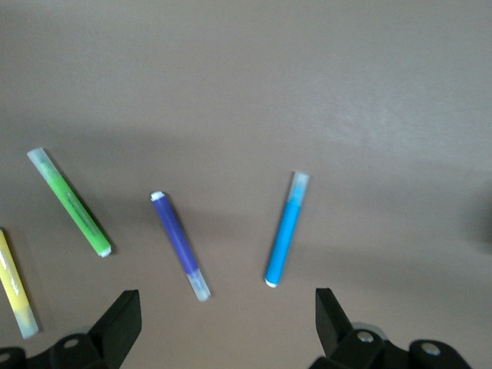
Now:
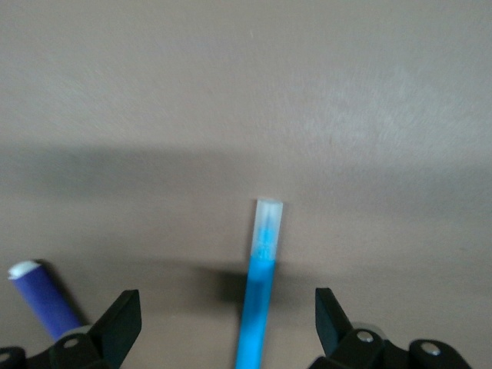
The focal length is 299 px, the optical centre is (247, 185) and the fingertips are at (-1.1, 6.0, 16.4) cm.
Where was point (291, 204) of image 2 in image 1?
[313, 176]
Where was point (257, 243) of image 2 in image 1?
[292, 195]
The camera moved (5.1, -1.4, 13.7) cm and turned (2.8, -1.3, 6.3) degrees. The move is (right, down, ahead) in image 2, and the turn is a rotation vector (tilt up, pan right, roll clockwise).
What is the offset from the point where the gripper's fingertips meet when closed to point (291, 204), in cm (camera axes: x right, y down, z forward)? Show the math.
In image 1: (313, 176)
Lens distortion: small
Corrected for the turn = (313, 176) rotated by (-2.8, 1.3, -6.3) degrees = (319, 183)
Disparity in x = 319 - 291 = 28 px
Pixels from centre = 319 - 247 = 72 px
Depth = (focal length · move right - pixels from centre · move ahead) / disparity = (299 · 5.1 - 72 · 13.7) / 28 = (1524.9 - 986.4) / 28 = 538.5 / 28 = 19.2 cm
Right of the camera = (x - centre x) · depth / focal length = (291 - 247) · 19.2 / 299 = 2.8 cm
Down from the camera = (y - centre y) · depth / focal length = (204 - 185) · 19.2 / 299 = 1.2 cm
From the fingertips = (right, down, depth) - fingertips = (2.8, 1.2, 19.2) - (-1.1, 6.0, 16.4) = (3.9, -4.8, 2.8) cm
If I closed now, would that point be between the fingertips? no
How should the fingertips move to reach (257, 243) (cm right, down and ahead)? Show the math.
In image 1: (292, 195)
Lens distortion: small
Corrected for the turn = (292, 195) rotated by (-2.8, 1.3, -6.3) degrees = (301, 204)
Disparity in x = 301 - 257 = 44 px
Pixels from centre = 301 - 247 = 54 px
Depth = (focal length · move right - pixels from centre · move ahead) / disparity = (299 · 5.1 - 54 · 13.7) / 44 = (1524.9 - 739.8) / 44 = 785.1 / 44 = 17.8 cm
Right of the camera = (x - centre x) · depth / focal length = (257 - 247) · 17.8 / 299 = 0.6 cm
Down from the camera = (y - centre y) · depth / focal length = (243 - 185) · 17.8 / 299 = 3.5 cm
From the fingertips = (right, down, depth) - fingertips = (0.6, 3.5, 17.8) - (-1.1, 6.0, 16.4) = (1.7, -2.5, 1.4) cm
If I closed now, would that point be between the fingertips? no
